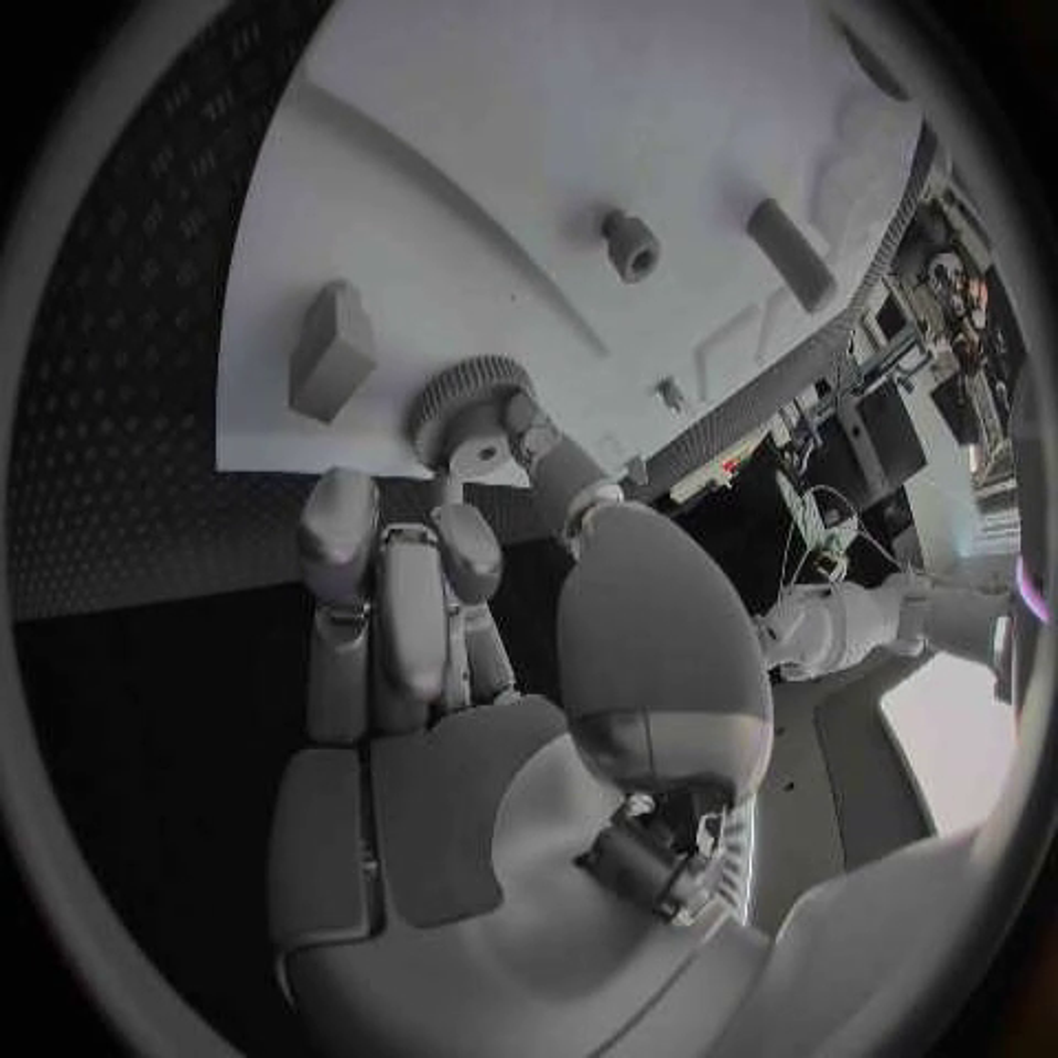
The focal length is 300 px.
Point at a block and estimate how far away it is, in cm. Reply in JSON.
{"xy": [331, 351], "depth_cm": 5.2}
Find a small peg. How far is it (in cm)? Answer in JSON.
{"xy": [631, 245], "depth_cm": 5.9}
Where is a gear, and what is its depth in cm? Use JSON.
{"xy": [466, 406], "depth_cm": 11.9}
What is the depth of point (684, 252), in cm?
8.6
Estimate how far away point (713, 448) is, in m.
0.511
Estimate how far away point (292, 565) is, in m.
0.178
